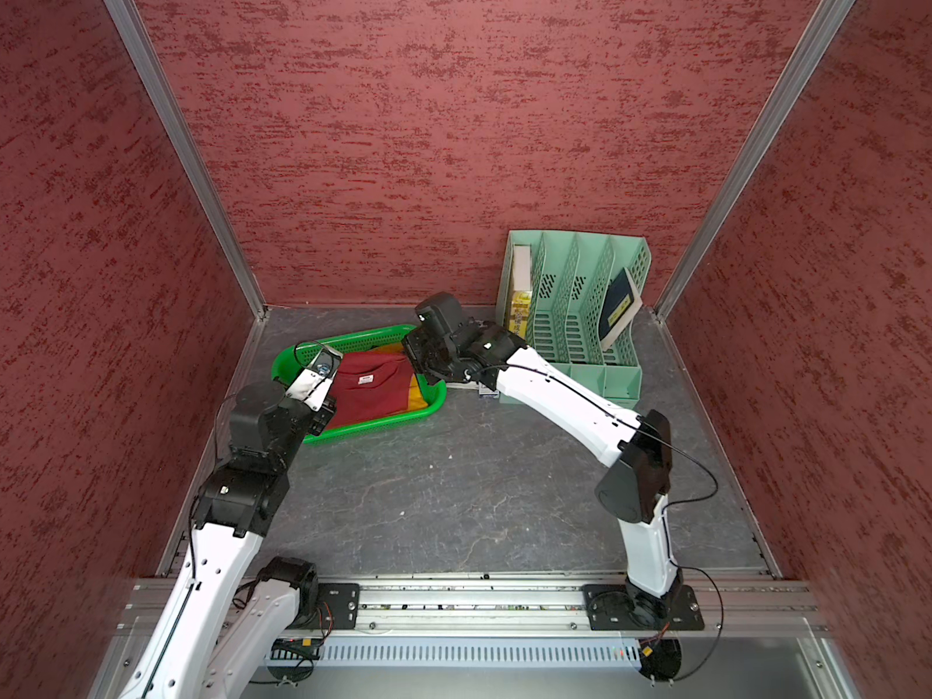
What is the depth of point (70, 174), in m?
0.634
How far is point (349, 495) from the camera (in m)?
0.888
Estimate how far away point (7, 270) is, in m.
0.544
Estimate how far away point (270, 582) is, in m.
0.640
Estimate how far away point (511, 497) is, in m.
0.882
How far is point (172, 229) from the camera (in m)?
0.874
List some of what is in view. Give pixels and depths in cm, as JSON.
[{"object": "dark blue book in organizer", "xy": [621, 301], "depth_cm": 104.7}]
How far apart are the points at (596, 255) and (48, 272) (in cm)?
105.8
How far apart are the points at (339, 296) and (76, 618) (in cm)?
86.3
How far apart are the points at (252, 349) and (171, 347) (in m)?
0.295
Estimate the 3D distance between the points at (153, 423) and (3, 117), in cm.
52.9
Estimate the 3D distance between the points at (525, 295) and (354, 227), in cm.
47.1
